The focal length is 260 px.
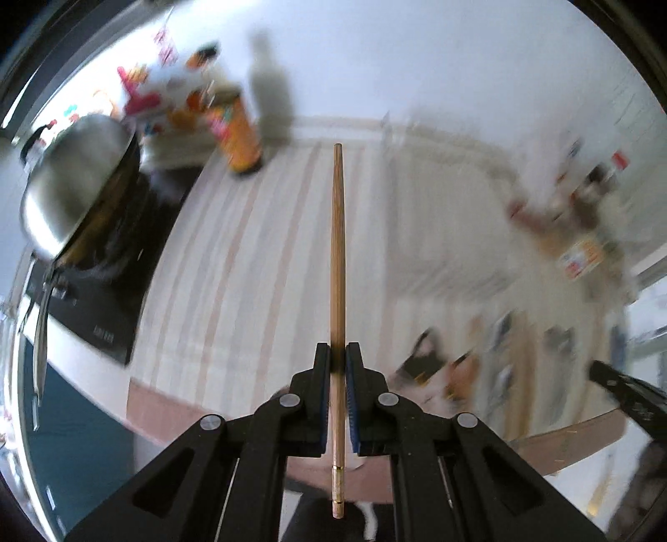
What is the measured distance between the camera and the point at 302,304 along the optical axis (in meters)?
0.322

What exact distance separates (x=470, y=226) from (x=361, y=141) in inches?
9.70

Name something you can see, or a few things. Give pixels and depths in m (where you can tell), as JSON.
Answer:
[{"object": "orange bottle", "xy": [238, 133], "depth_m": 0.317}, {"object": "striped tablecloth", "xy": [259, 258], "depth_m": 0.347}, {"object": "wooden chopstick", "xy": [338, 250], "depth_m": 0.133}, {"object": "black cooktop", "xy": [104, 292]}, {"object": "steel pot lid", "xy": [75, 183]}]

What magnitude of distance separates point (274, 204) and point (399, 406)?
14.42 inches

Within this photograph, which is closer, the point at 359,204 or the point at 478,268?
the point at 478,268

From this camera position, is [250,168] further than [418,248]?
Yes

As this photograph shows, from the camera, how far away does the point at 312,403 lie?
0.260 ft

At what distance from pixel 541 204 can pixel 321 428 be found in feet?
1.493

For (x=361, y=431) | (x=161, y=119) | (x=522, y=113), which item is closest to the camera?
(x=361, y=431)

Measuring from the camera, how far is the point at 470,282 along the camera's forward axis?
1.075 feet

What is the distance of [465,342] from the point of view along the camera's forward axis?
0.299 meters

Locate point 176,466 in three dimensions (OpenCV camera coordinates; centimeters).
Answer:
(-4.3, 5.0, 4.6)

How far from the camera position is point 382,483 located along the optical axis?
23.7 cm

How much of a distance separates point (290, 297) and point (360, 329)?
0.320ft

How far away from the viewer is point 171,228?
372 mm

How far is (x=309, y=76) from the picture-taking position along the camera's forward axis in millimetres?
307

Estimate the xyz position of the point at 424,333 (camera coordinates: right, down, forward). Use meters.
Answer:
(0.112, 0.064, 0.305)

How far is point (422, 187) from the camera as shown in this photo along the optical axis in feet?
1.271
